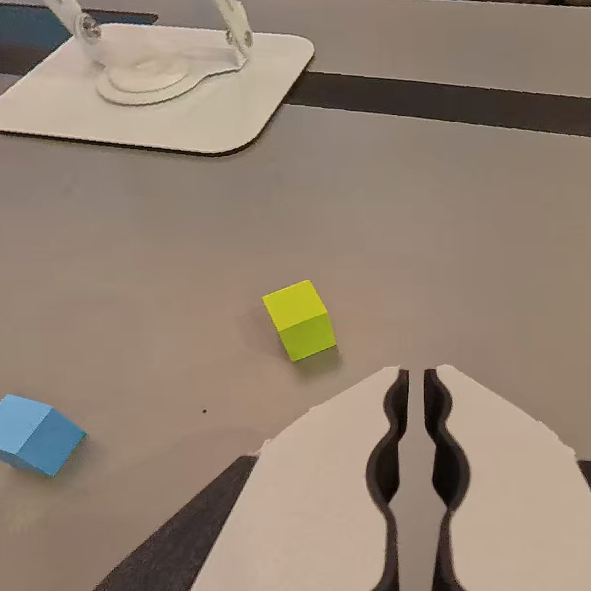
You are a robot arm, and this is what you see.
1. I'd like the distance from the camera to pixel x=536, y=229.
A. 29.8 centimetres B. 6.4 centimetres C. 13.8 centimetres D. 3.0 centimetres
A
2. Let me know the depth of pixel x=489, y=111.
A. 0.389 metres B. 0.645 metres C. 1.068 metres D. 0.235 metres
A
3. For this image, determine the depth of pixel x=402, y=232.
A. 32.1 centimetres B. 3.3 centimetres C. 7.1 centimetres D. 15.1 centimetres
A
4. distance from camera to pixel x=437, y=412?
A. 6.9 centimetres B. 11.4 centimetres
B
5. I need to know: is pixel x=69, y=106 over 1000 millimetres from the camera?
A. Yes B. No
B
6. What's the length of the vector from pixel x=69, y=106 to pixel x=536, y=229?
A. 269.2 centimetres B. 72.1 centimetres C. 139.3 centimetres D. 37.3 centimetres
D
